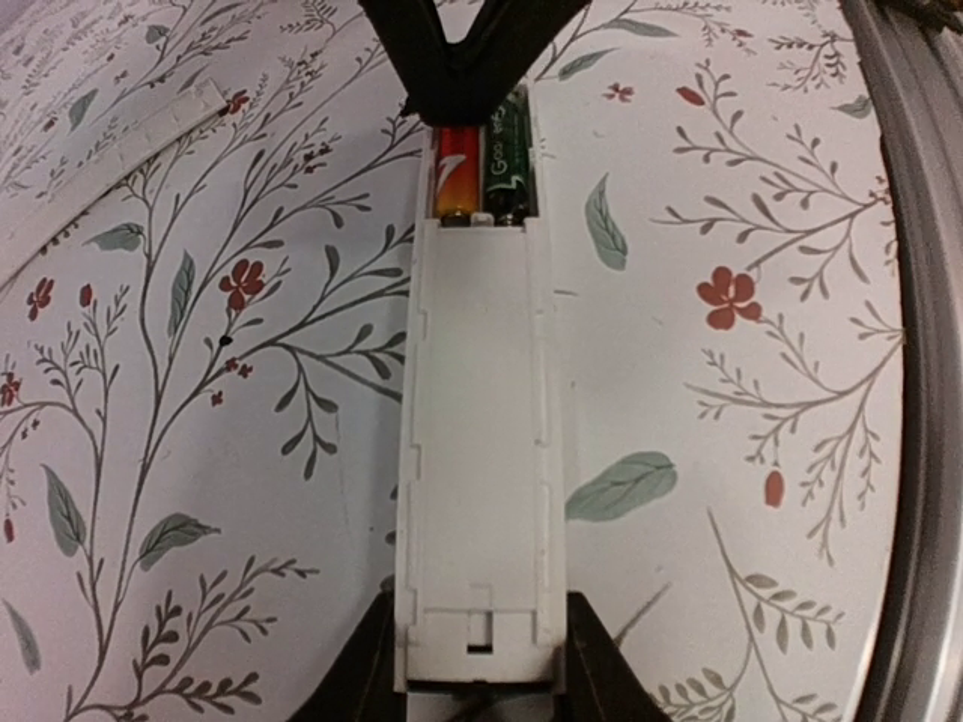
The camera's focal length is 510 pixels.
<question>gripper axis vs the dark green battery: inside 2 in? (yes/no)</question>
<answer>no</answer>
